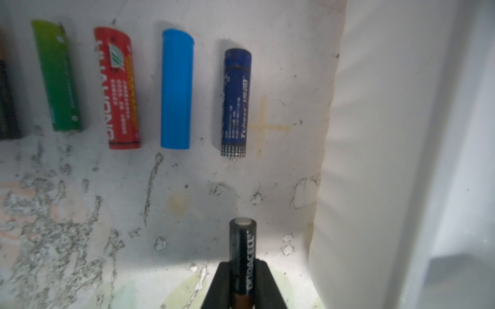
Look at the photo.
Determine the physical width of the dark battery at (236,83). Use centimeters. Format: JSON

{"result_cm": 1.2}

